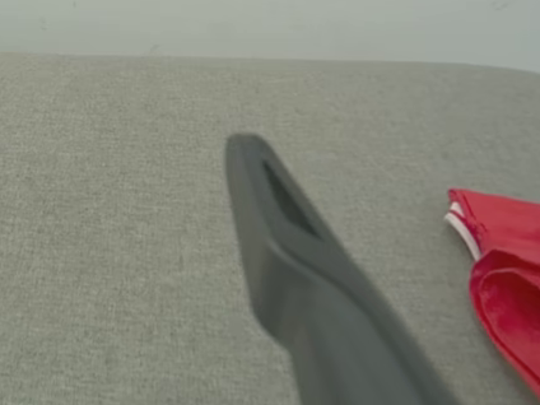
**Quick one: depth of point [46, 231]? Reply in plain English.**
Along the camera's viewing axis, point [46, 231] is 307 millimetres out.

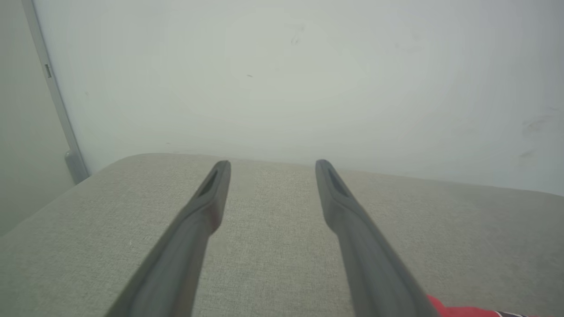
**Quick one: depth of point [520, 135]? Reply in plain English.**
Along the camera's viewing axis, point [520, 135] is 600 millimetres out.

